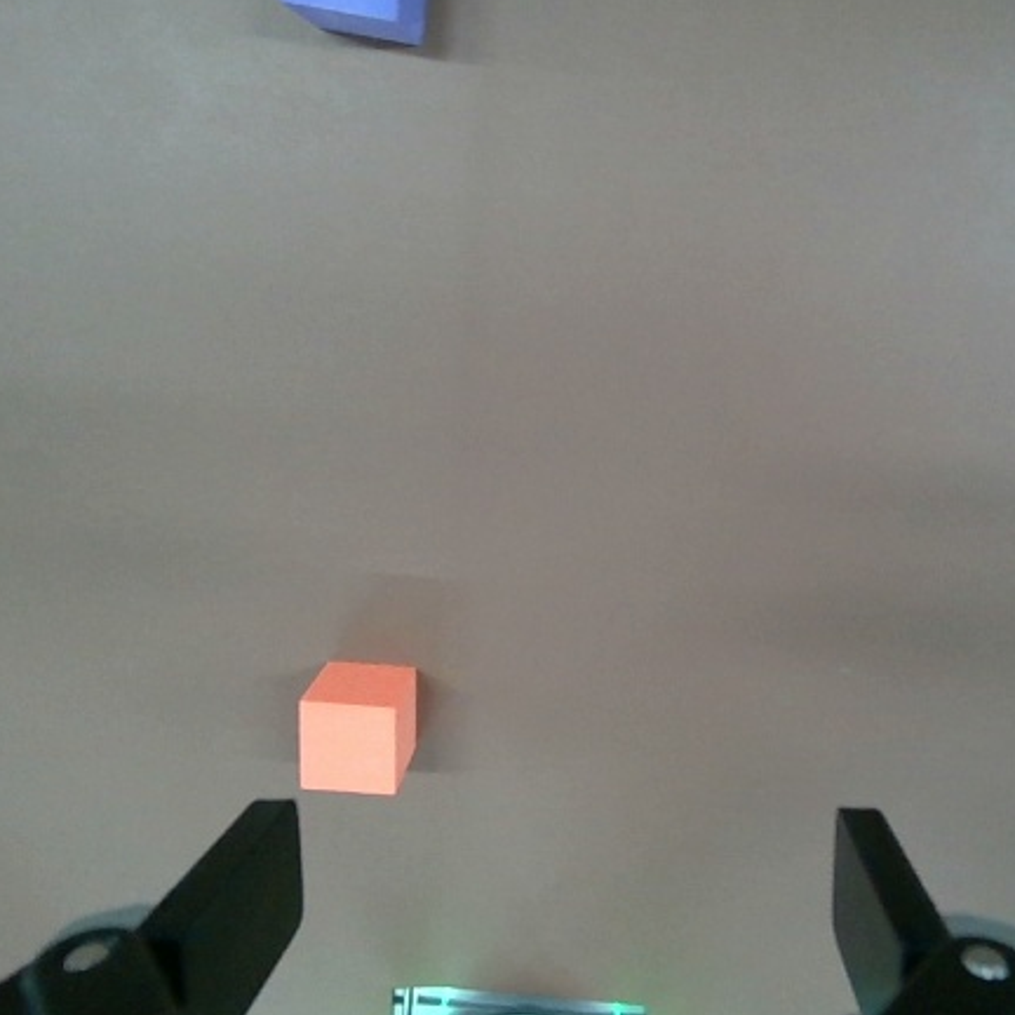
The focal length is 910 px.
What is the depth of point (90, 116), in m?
0.522
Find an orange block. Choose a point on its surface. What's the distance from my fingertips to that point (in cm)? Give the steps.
Where the fingertips would meet: pixel (575, 823), depth ~ 16.4 cm
Orange block: pixel (355, 706), depth ~ 56.6 cm
Forward = object depth - fingertip depth = 56.6 - 16.4 = 40.2 cm
Right of the fingertips ~ -16.4 cm
Down from the fingertips ~ 7.4 cm
Total distance = sqrt(forward**2 + right**2 + down**2) = sqrt(40.2**2 + (-16.4)**2 + 7.4**2) = 44.0 cm
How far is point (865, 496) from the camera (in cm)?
59.2
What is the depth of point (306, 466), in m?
0.581
